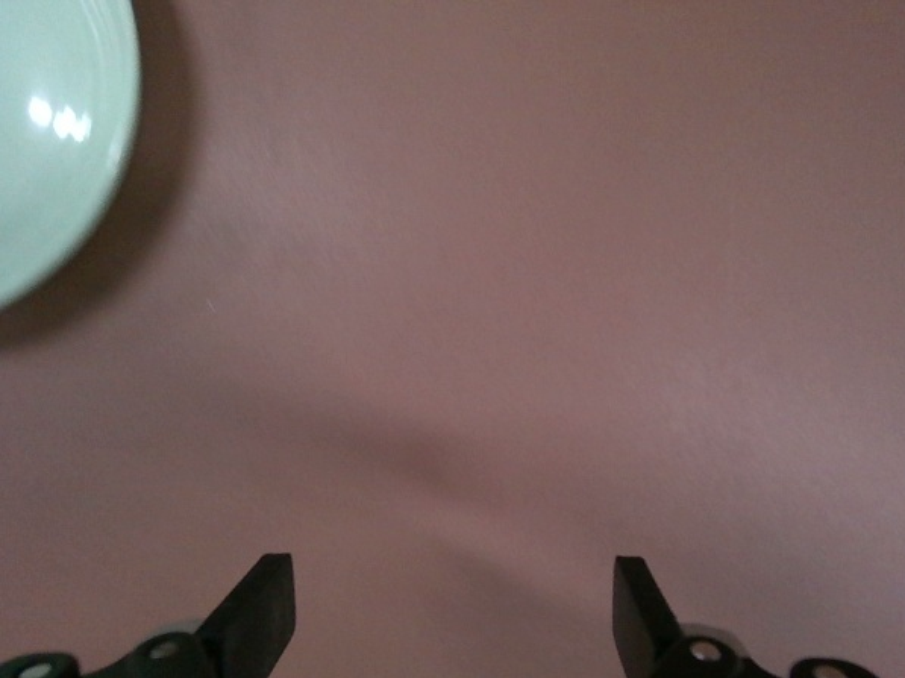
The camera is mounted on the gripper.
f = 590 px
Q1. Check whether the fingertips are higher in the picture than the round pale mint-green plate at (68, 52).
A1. no

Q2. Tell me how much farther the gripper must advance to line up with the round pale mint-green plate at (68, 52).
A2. 7.6 cm

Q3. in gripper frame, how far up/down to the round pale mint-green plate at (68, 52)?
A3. up: 17.8 cm

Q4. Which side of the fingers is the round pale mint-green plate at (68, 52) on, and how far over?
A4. left: 15.2 cm

